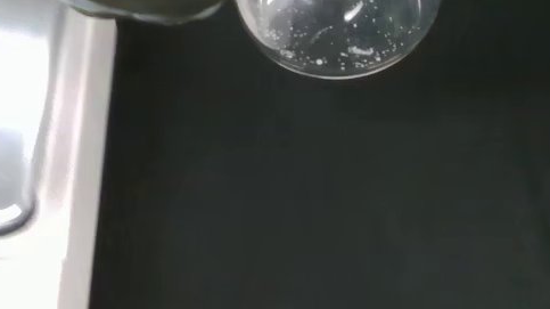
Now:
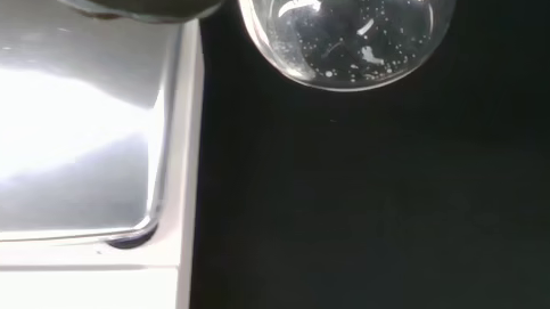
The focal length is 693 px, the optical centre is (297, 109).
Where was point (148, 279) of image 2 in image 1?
[26, 273]
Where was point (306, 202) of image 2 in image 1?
[225, 174]
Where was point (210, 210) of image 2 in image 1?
[117, 187]
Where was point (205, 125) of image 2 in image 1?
[113, 95]
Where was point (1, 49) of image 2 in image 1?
out of view
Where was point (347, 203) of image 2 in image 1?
[269, 173]
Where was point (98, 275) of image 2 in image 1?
out of view
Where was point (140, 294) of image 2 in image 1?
[17, 290]
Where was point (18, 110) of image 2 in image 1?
out of view
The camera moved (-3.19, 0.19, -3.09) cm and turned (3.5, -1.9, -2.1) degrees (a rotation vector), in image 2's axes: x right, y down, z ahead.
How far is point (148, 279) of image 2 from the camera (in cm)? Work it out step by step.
Same point in image 1: (26, 273)
Lens distortion: small
Without the rotation = (26, 273) rotated by (-3.5, 1.9, 2.1) degrees = (41, 306)
Shift in x = 41 − 148 = -107 px
Pixels from centre = 41 − 297 = -256 px
Depth = (focal length × move right − pixels from centre × move ahead) ÷ shift = (693 × (-3.19) − (-256) × (-3.09)) ÷ (-107) = (-2210.67 − 791.04) ÷ (-107) = -3001.71 ÷ (-107) = 28.1 cm
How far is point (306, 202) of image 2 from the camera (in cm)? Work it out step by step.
Same point in image 1: (225, 174)
Lens distortion: small
Without the rotation = (225, 174) rotated by (-3.5, 1.9, 2.1) degrees = (245, 214)
Shift in x = 245 − 306 = -61 px
Pixels from centre = 245 − 297 = -52 px
Depth = (focal length × move right − pixels from centre × move ahead) ÷ shift = (693 × (-3.19) − (-52) × (-3.09)) ÷ (-61) = (-2210.67 − 160.68) ÷ (-61) = -2371.35 ÷ (-61) = 38.9 cm
